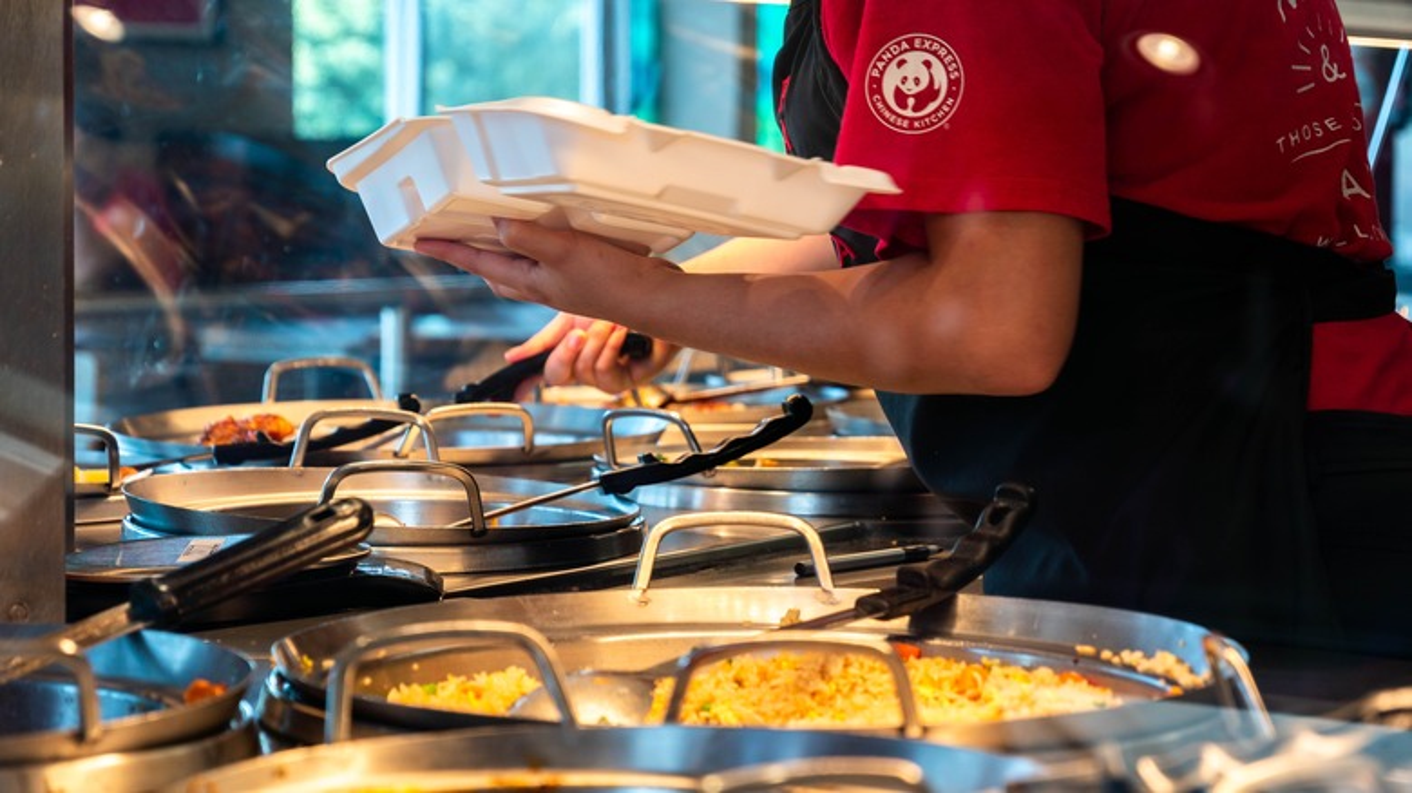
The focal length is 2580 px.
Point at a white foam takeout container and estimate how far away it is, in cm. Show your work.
Position in the image: (583, 178)
Edges: (328, 167), (893, 189)
Span in the image = √((893 − 328)² + (189 − 167)²) = 565 px
Real span ≈ 33.0 cm
Depth = focal length × real span ÷ span in the image = 2580 × 33.0 ÷ 565 = 150.7 cm
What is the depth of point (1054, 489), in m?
1.80
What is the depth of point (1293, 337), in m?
1.78
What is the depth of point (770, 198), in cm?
150.5
